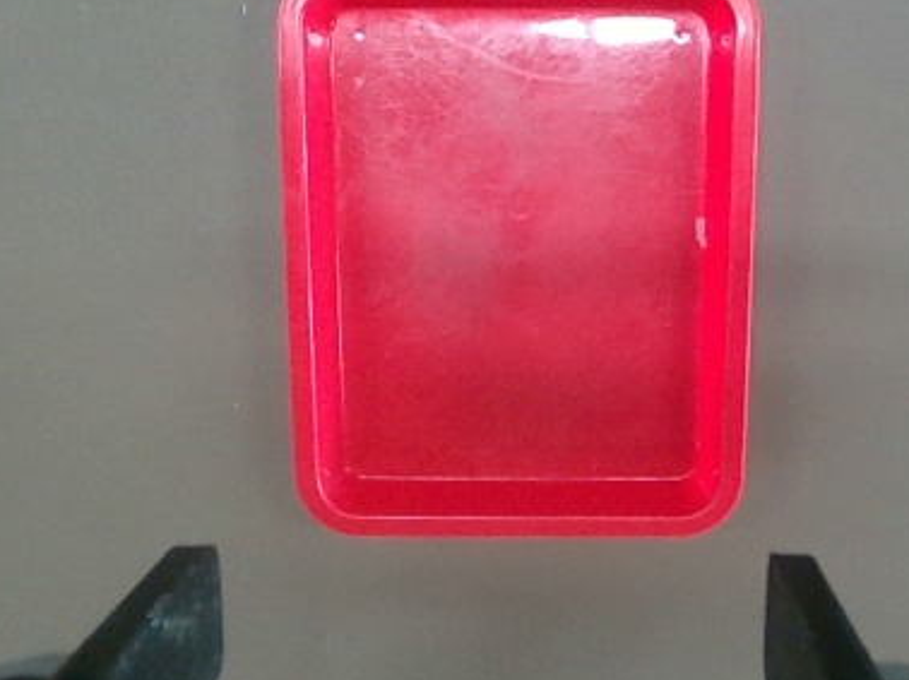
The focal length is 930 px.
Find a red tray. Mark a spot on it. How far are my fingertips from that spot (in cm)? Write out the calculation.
Where the fingertips would meet: pixel (502, 572), depth: about 16.4 cm
Red tray: pixel (518, 140), depth: about 54.5 cm
Ahead = object depth - fingertip depth = 54.5 - 16.4 = 38.1 cm
Right of the fingertips: about -1.6 cm
Down from the fingertips: about -11.5 cm
Straight-line distance = sqrt(ahead^2 + right^2 + down^2) = sqrt(38.1^2 + (-1.6)^2 + (-11.5)^2) = 39.8 cm
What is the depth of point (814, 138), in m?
0.546
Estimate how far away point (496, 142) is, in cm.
54.5
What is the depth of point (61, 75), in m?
0.540
